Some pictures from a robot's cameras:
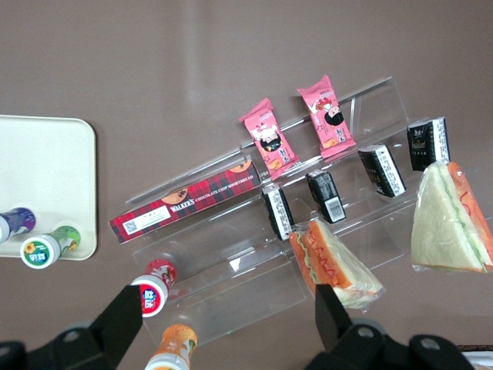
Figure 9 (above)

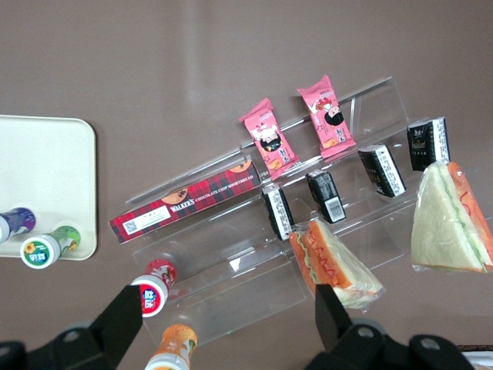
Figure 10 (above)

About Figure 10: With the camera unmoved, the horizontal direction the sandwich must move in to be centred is left.
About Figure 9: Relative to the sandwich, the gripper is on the left.
